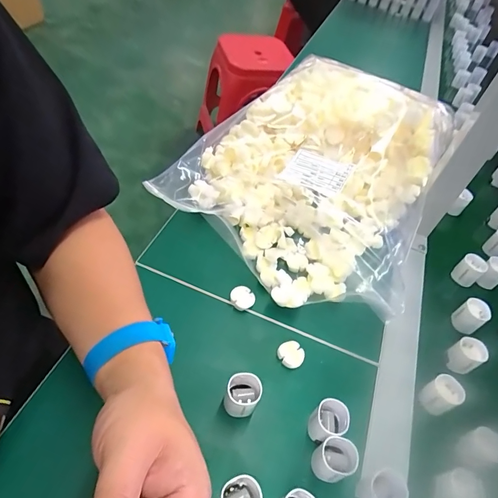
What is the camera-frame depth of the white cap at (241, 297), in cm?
43.1
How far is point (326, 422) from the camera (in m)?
0.331
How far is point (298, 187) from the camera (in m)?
0.461
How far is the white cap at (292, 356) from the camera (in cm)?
39.6
